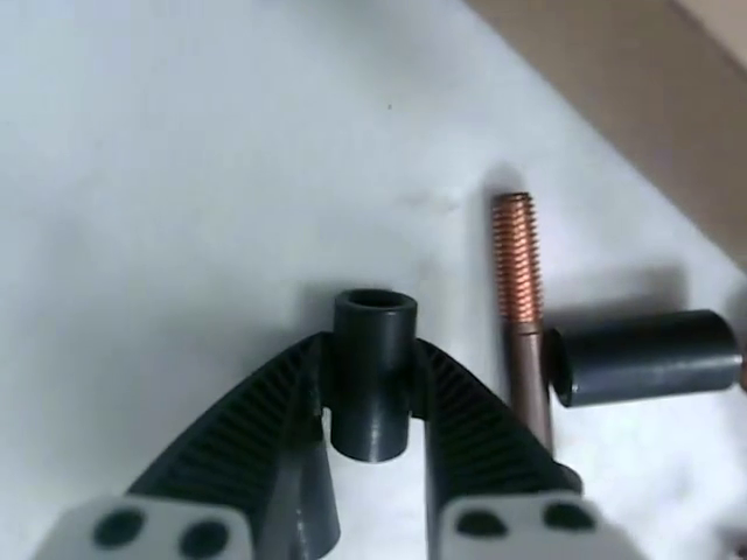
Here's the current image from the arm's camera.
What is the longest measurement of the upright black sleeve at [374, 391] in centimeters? 3.9 cm.
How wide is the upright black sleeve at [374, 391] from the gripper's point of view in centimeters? 1.8 cm.
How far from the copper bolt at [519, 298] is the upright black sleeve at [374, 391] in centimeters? 3.7 cm.
